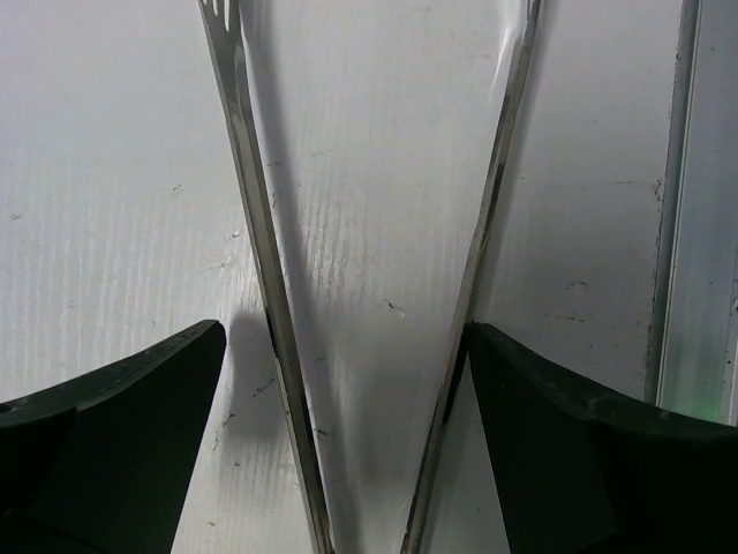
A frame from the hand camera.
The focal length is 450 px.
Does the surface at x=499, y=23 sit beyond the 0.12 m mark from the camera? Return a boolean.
true
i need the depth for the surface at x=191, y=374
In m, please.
roughly 0.125 m
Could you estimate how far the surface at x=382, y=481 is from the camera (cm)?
roughly 15.4 cm
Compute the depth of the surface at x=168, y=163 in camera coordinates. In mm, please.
roughly 163 mm
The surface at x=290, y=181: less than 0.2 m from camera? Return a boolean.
true
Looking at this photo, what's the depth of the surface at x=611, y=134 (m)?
roughly 0.144 m
